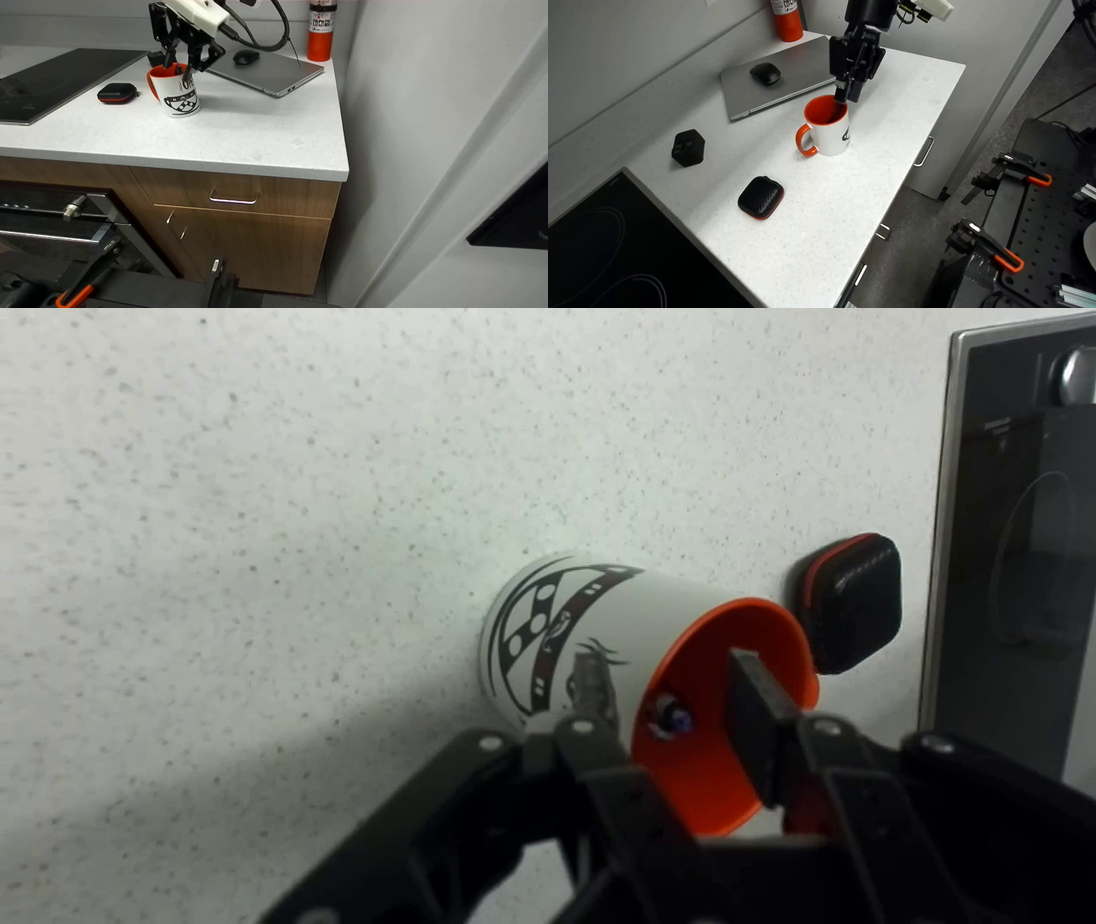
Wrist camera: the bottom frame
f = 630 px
Depth estimate for the dark pen at column 671, row 716, please. -> Approx. 9.4 in.
Could you estimate how far the spot at pixel column 1054, row 564 is from the camera? -> Approx. 21.6 in.
From where this photo was taken, how far away is the spot at pixel column 503, row 513? -> Approx. 9.5 in.
Tell me which of the spot at pixel column 84, row 888 and the spot at pixel column 848, row 354 is more distant from the lens. -> The spot at pixel column 848, row 354.
Could you work out the distance between the dark pen at column 671, row 716 and the spot at pixel column 848, row 354? -> Approx. 9.1 in.
Quick one: depth of the spot at pixel column 333, row 518? -> Approx. 8.2 in.
In this picture, how far from the camera is the spot at pixel column 154, row 499? -> Approx. 7.1 in.
